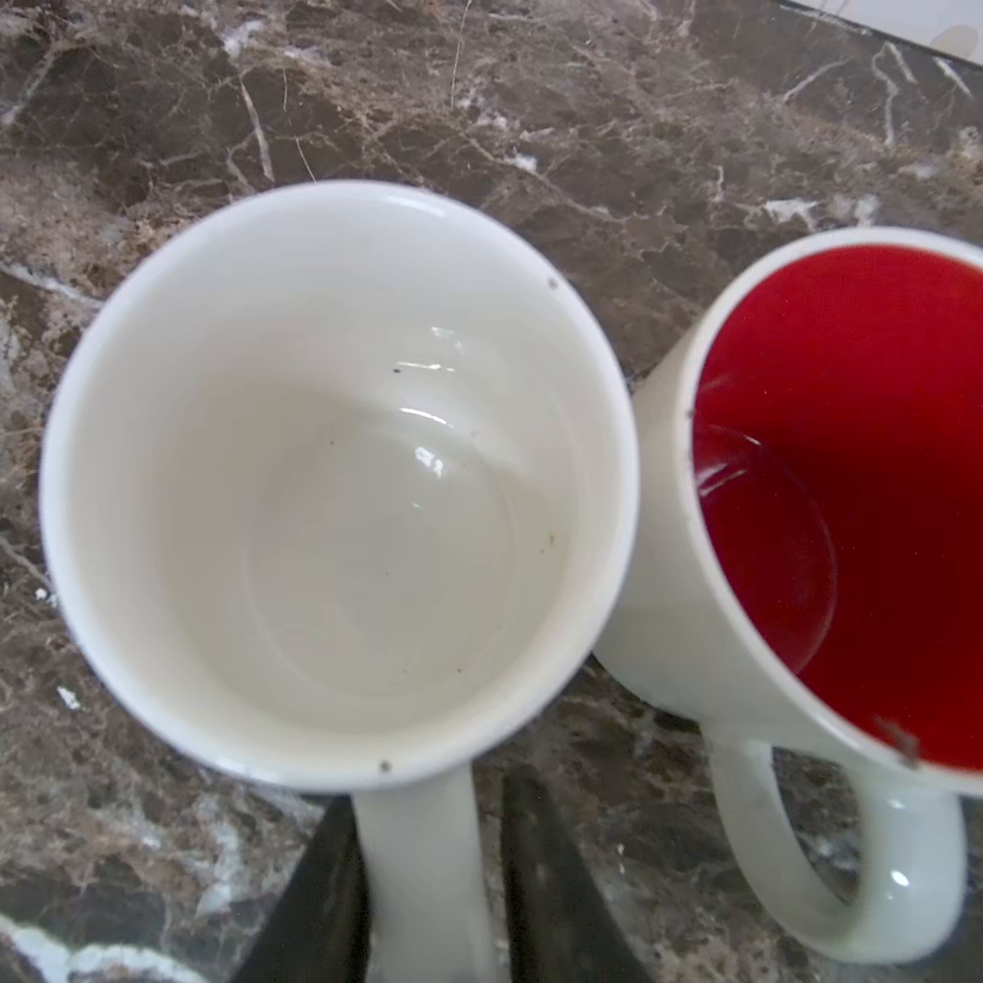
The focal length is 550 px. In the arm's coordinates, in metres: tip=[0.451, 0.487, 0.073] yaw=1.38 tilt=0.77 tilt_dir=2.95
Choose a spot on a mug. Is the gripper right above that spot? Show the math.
Mug: pixel (918, 595)
Going straight down, the gripper lands at: (433, 800)
Error right in the image ~ 0.107 m
Error up in the image ~ 0.034 m
Image right, in the arm's axes = (cos(yaw), sin(yaw)) = (cos(1.38), sin(1.38)) = (0.190, 0.982)
Image up, in the arm's axes = (-sin(yaw), cos(yaw)) = (-0.982, 0.190)
Move = error right * image right + error up * image up = 0.107 * (0.190, 0.982) + 0.034 * (-0.982, 0.190) = (-0.013, 0.112) m
Goal = tip + move = (0.451, 0.487) + (-0.013, 0.112) = (0.438, 0.599) m
Length of the move = sqrt((-0.013)**2 + 0.112**2) = 0.113 m
Lined up (within 0.02 m)? 0.113 >= 0.02, so no
